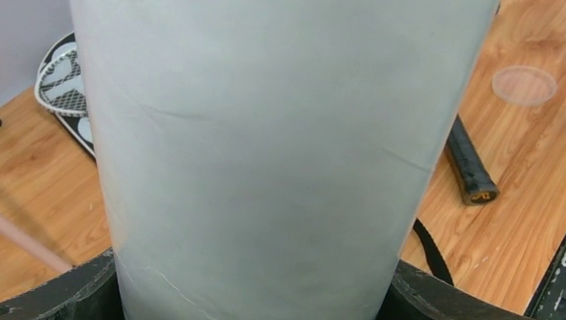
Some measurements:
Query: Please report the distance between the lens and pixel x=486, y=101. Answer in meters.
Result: I'd say 0.506 m.
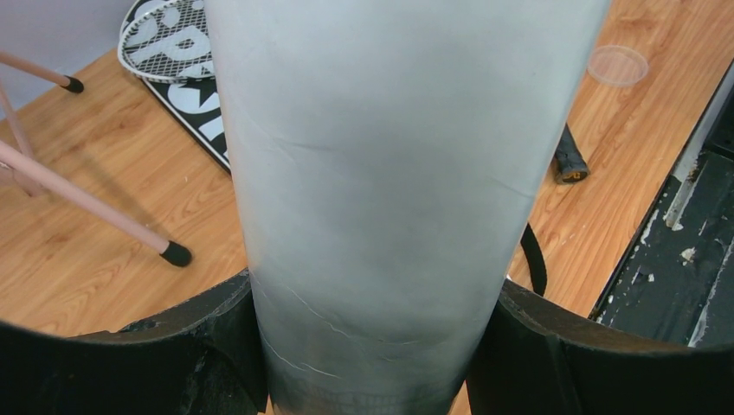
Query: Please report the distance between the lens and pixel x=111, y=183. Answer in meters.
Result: I'd say 0.427 m.
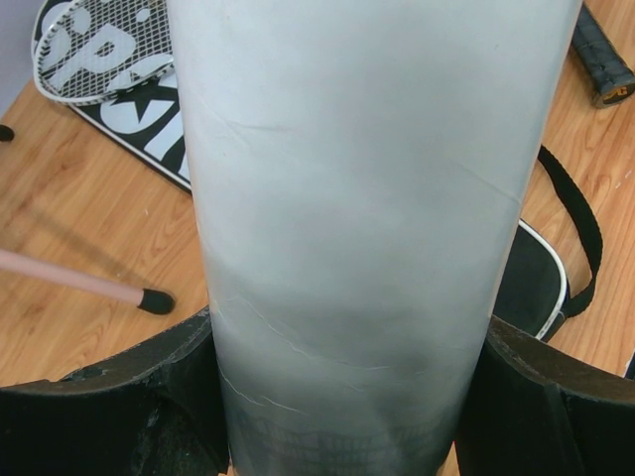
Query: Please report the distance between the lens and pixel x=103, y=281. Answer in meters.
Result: I'd say 0.345 m.
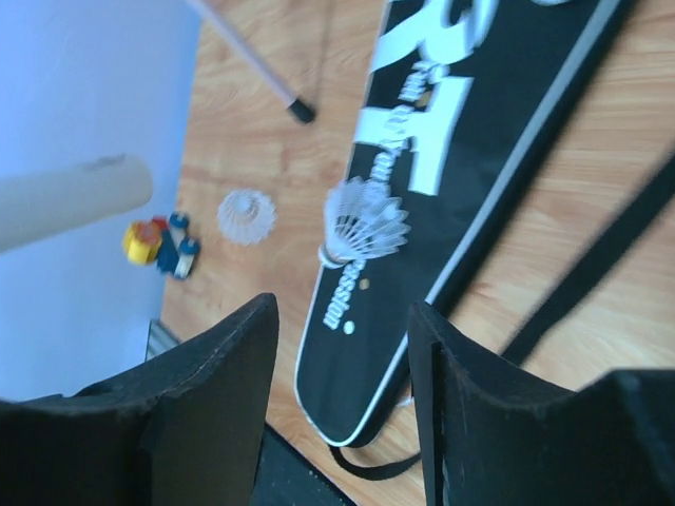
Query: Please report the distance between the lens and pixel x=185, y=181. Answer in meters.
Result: I'd say 0.732 m.
